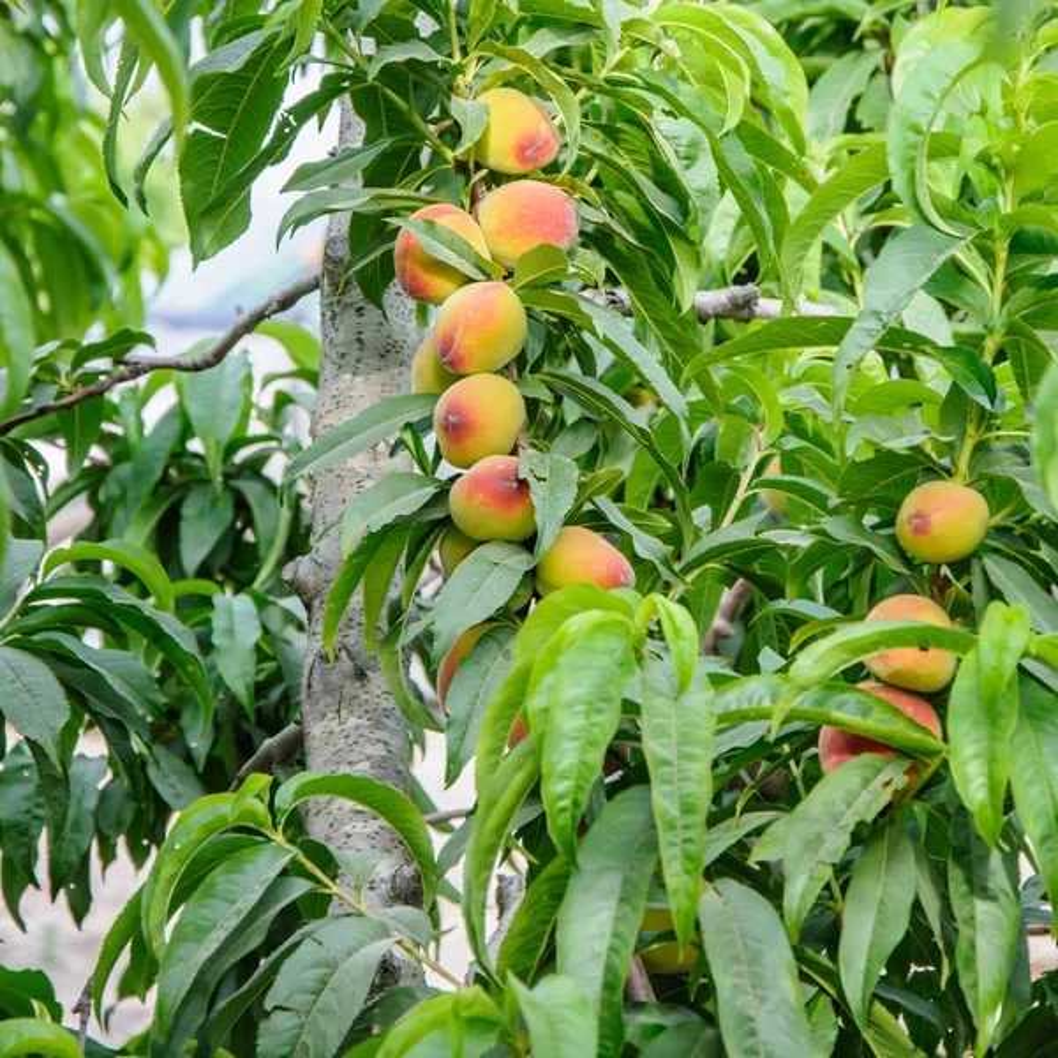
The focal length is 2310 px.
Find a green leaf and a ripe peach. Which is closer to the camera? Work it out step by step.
Green leaf: pixel (679, 782), depth ≈ 104.9 cm
Ripe peach: pixel (861, 745), depth ≈ 117.4 cm
Depths: 104.9 < 117.4
Closer to the camera: green leaf
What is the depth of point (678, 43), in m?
1.476
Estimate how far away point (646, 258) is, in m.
1.424
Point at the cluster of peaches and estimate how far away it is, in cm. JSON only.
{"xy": [491, 348], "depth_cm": 127.8}
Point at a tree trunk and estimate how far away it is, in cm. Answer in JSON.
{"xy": [355, 678], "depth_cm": 146.7}
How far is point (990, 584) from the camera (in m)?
1.259
